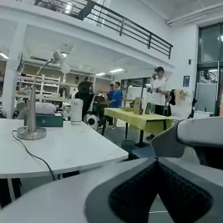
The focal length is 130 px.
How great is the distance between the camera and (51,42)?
11.600 ft

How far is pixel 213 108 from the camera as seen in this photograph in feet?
11.18

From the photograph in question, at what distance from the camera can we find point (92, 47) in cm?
356.6

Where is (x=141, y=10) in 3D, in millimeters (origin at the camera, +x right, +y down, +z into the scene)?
(890, -3833, 3832)

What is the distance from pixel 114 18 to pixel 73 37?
144.2 cm

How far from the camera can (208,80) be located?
11.705ft

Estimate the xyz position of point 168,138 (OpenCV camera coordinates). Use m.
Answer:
(0.419, 0.215, 0.890)

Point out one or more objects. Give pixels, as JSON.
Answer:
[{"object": "thin black cord", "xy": [43, 158]}]

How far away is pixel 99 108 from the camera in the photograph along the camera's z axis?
3.71 meters

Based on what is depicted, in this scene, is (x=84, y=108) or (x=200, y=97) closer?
(x=84, y=108)

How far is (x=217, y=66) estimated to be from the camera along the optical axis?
315.4cm

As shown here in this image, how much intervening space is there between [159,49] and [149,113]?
375.0cm

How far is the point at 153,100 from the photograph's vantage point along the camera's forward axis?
2.27 metres

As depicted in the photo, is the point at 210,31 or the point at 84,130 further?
the point at 210,31

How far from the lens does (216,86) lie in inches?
127.83

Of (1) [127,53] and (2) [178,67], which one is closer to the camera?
(1) [127,53]

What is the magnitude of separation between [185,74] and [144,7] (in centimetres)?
318.2

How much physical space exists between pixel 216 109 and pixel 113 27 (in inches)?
174.73
